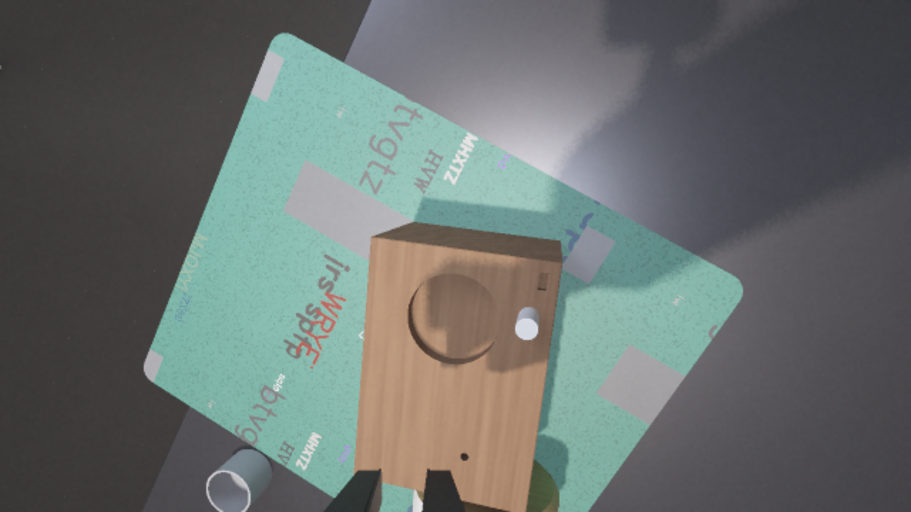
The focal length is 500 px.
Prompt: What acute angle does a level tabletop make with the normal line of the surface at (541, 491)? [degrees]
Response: 0

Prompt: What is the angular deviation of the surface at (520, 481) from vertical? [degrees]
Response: 90

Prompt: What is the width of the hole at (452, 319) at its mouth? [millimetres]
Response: 47

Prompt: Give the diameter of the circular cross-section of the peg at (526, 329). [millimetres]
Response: 10

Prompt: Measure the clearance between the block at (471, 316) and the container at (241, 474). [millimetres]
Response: 113

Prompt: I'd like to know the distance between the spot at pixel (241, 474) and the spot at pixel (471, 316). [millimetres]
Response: 223

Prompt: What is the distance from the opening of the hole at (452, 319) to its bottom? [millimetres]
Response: 8

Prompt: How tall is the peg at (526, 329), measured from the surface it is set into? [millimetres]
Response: 19

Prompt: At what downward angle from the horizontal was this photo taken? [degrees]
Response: 75

